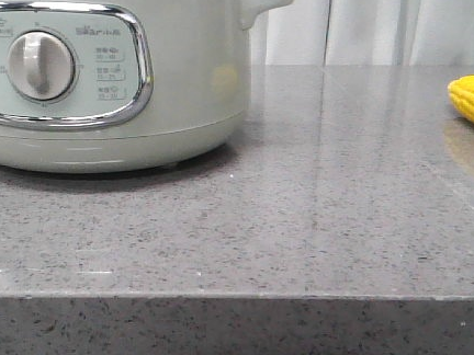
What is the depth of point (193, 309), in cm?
25.4
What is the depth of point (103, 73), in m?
0.323
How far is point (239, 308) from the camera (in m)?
0.254
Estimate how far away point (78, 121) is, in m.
0.327
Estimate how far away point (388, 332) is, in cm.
25.8
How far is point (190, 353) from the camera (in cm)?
26.4
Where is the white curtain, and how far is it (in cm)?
(346, 9), 80.1 cm
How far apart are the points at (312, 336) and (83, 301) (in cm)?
11.0
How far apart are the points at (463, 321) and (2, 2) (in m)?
0.306
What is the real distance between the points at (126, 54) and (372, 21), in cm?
61.6
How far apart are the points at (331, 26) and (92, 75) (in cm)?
58.8
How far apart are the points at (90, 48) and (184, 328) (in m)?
0.173
